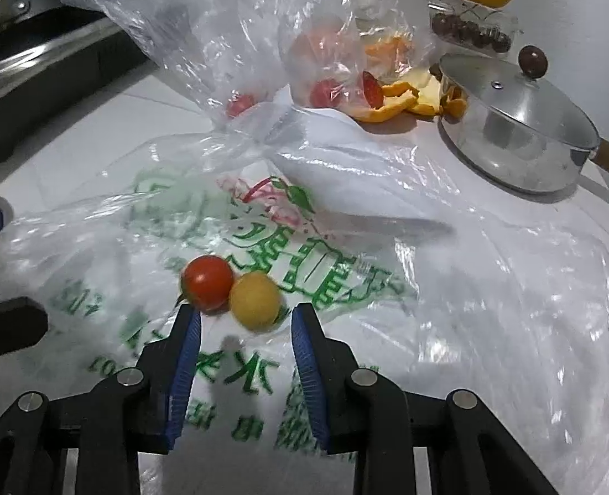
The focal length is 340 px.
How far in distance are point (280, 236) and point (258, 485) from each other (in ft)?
0.440

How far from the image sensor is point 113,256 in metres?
0.181

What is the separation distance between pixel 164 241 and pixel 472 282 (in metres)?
0.169

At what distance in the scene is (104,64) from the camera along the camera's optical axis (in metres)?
0.318

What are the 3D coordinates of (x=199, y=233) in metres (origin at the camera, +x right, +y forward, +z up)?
(-0.063, 0.198, 0.008)

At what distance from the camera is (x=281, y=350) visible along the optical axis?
0.158 meters

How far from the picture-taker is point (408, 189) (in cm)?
15.0

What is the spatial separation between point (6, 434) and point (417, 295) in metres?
0.170

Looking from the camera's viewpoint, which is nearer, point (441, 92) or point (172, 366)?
point (172, 366)

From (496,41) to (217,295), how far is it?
42.8 cm

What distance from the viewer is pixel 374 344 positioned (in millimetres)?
163

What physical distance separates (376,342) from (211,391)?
0.271ft

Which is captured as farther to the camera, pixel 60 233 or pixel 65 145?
pixel 65 145

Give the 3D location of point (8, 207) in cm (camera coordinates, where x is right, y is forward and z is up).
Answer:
(-24.5, 20.3, 2.9)

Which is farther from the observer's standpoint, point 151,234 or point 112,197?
point 151,234

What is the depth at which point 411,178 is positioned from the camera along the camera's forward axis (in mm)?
148

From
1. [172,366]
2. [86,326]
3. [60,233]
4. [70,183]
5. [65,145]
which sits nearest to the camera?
[172,366]

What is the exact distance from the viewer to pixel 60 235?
0.176 meters

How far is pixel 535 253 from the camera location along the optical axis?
19.7 centimetres

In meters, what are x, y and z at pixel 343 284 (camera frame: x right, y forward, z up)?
(0.021, 0.183, -0.020)

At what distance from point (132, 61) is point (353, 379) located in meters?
0.474

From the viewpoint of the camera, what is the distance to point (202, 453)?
12.3 centimetres

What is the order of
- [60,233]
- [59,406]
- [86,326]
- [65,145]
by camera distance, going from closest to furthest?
[59,406], [86,326], [60,233], [65,145]
